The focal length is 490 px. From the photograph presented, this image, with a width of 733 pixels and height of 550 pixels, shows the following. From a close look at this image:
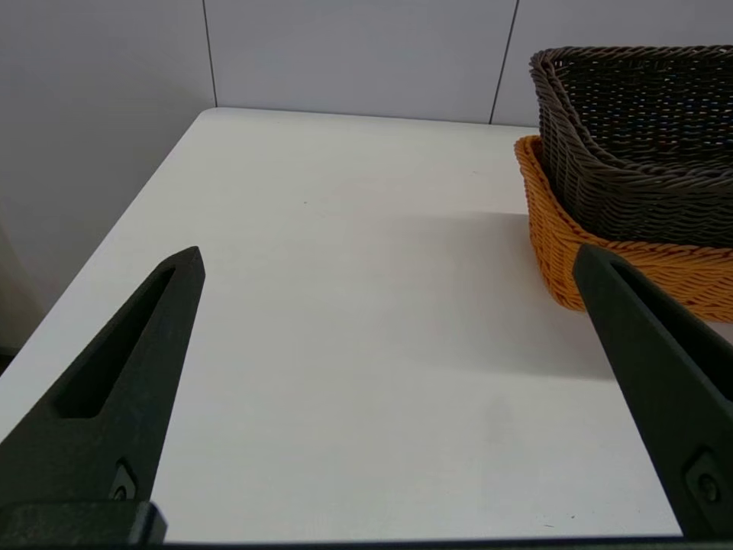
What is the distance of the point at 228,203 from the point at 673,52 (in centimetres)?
45.3

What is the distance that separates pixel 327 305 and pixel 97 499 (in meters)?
0.34

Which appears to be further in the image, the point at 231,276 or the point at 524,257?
the point at 524,257

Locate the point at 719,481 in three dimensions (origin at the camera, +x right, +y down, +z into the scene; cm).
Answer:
(5.3, 3.1, 7.4)

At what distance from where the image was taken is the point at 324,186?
54.9 centimetres

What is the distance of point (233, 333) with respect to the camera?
370mm

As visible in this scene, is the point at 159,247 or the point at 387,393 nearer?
the point at 387,393

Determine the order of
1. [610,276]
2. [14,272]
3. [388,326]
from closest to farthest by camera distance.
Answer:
[610,276] < [388,326] < [14,272]

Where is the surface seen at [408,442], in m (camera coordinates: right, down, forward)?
(0.027, 0.106, 0.310)

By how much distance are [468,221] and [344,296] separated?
0.584 feet

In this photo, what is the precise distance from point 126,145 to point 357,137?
0.37 metres

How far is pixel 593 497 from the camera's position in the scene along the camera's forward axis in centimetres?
29.1

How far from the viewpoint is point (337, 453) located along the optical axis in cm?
30.0

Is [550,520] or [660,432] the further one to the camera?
[550,520]

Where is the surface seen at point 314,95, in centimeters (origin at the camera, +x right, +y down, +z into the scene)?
(-7.3, -25.3, 69.7)

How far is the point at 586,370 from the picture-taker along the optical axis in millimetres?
370

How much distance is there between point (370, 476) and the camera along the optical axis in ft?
0.95

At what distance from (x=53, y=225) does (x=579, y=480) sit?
901 mm

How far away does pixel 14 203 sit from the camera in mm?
822

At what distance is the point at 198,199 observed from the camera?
1.664 ft

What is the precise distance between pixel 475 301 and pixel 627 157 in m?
0.24

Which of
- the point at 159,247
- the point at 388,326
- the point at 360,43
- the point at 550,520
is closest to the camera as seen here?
the point at 550,520

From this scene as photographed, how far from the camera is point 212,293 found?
1.315 ft
